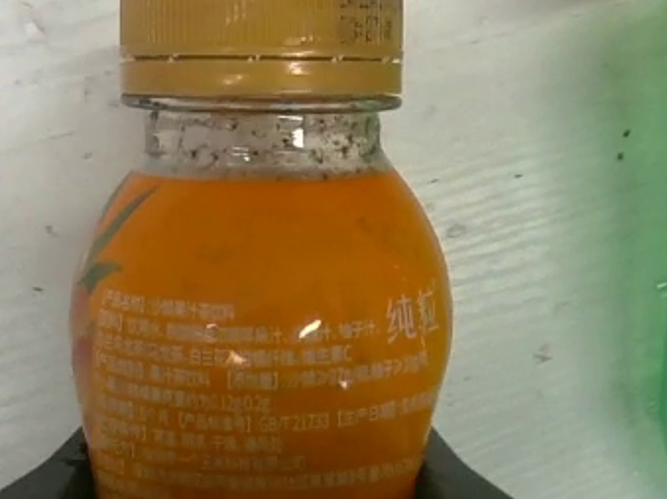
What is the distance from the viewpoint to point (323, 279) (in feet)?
0.32

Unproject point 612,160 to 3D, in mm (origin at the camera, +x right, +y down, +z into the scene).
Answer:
(59, -19, 169)

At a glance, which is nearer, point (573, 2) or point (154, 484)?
point (154, 484)

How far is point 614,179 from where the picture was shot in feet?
0.56

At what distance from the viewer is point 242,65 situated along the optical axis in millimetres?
99

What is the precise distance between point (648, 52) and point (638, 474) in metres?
0.10

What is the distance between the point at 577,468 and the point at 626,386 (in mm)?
22

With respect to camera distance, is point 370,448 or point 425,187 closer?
point 370,448

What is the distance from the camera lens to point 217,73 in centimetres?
10.0

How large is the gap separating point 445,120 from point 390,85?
5.2 cm

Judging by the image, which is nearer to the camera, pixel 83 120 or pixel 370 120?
pixel 370 120

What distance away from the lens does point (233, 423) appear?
0.09 metres

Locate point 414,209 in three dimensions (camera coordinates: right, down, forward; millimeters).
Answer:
(12, -6, 114)

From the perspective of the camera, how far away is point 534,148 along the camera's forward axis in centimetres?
16.5

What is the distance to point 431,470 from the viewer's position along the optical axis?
0.352 feet

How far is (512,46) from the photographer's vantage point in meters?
0.16

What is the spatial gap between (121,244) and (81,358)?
1.8 centimetres

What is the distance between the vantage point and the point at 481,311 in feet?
0.55

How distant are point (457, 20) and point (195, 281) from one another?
0.293 feet

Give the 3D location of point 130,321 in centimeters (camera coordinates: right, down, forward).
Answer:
(-2.6, 0.9, 9.8)

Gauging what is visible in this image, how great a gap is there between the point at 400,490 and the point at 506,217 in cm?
8.0
